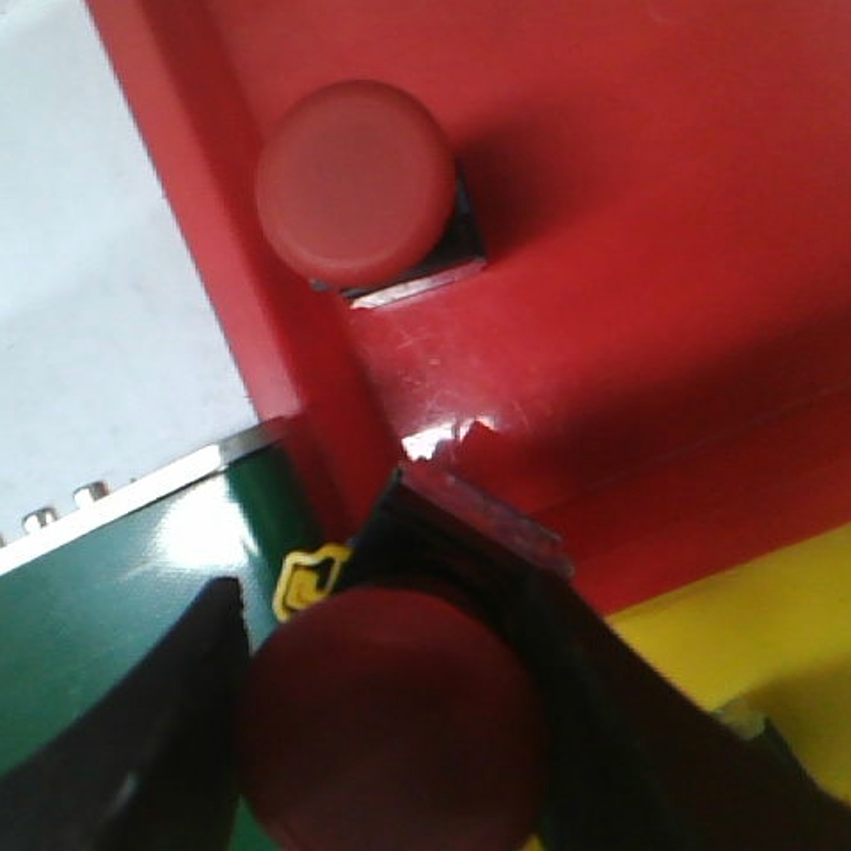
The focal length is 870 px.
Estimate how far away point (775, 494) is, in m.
0.192
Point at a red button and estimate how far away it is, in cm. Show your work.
Location: (357, 166)
Edges: (282, 258), (428, 112)
Apparent size = √((428 − 282)² + (258 − 112)²) = 206 px
Physical size ≈ 3.8 cm
Distance from the camera = focal length × physical size ÷ apparent size = 870 × 3.8 ÷ 206 = 16.0 cm
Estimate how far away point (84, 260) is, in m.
0.258
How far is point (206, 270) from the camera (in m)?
0.216
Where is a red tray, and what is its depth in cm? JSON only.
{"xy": [693, 363], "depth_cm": 22.4}
